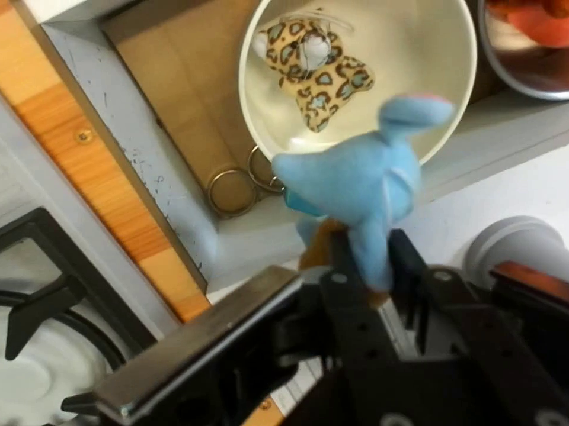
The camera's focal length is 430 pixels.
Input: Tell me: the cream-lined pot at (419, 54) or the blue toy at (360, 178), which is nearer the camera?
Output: the blue toy
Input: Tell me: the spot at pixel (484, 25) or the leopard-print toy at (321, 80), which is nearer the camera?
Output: the spot at pixel (484, 25)
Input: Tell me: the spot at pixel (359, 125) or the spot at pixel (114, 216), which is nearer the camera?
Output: the spot at pixel (114, 216)
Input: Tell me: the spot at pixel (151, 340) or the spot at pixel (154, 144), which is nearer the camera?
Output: the spot at pixel (151, 340)
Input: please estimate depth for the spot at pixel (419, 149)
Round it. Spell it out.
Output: twenty-five centimetres
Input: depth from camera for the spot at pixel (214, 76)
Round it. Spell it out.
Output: twenty-seven centimetres
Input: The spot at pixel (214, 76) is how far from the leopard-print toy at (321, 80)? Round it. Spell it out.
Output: seven centimetres
